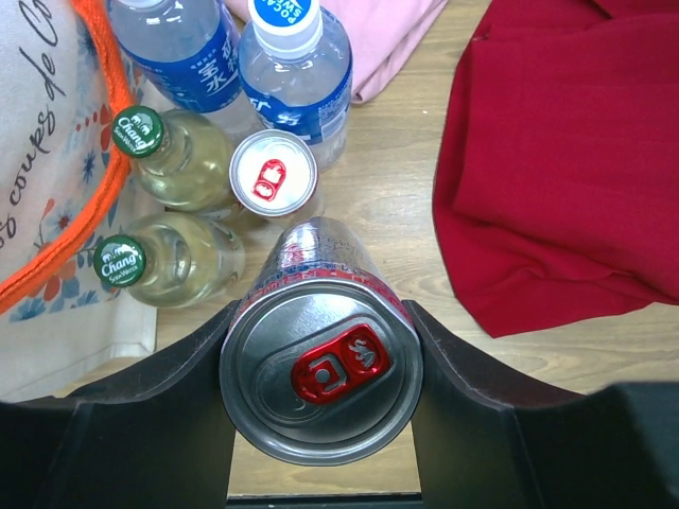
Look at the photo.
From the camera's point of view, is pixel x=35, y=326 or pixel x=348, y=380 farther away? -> pixel x=35, y=326
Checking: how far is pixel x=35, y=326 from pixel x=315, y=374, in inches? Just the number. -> 8.9
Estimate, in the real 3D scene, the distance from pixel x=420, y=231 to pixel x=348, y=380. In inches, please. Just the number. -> 11.3
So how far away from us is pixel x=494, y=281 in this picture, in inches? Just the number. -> 14.5
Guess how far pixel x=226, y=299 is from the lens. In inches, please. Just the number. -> 14.9
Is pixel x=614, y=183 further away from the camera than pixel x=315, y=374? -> Yep.
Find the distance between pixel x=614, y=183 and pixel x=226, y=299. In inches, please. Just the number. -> 13.6
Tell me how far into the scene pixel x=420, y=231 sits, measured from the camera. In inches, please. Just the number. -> 14.9
